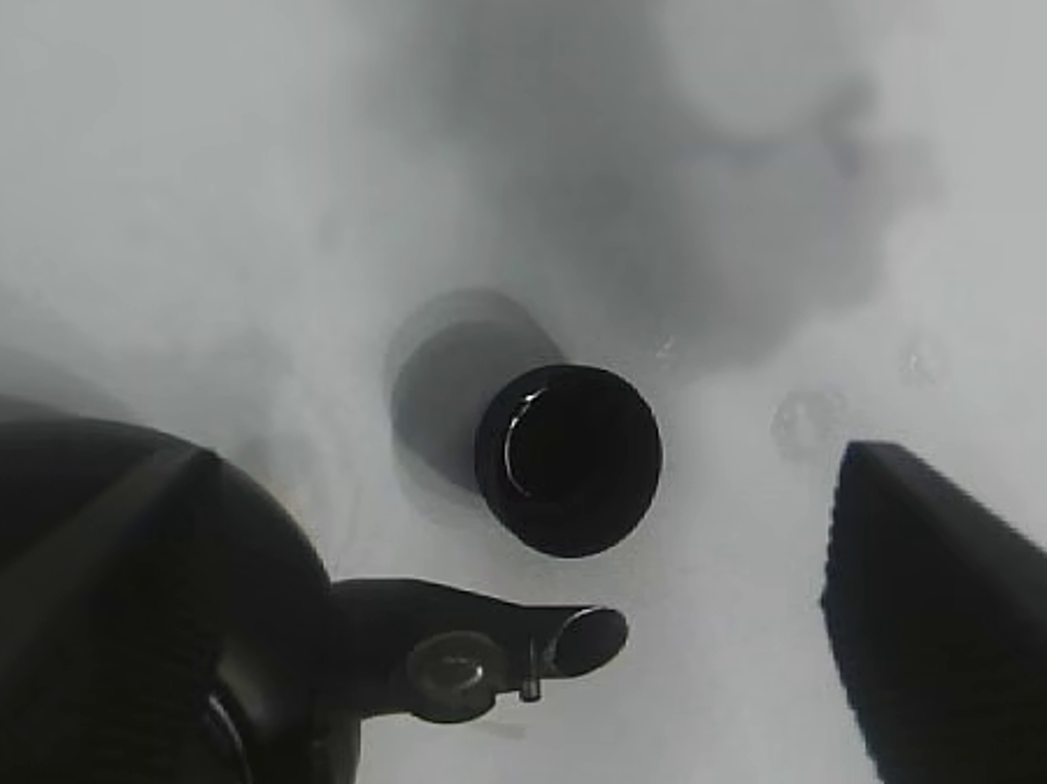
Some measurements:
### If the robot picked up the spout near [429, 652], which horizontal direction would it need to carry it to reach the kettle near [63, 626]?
left

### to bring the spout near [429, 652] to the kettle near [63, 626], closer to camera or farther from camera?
closer

